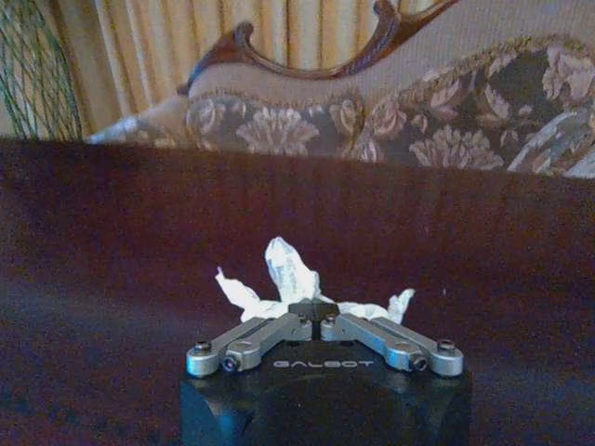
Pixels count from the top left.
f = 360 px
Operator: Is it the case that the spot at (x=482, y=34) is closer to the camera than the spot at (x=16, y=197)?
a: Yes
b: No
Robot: b
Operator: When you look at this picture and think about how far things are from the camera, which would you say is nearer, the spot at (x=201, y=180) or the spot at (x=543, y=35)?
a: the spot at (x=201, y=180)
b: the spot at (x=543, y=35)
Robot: a
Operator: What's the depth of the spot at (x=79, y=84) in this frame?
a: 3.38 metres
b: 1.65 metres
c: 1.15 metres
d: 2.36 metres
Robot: d
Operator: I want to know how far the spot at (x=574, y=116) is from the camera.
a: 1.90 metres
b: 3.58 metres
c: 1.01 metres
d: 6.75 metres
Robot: c
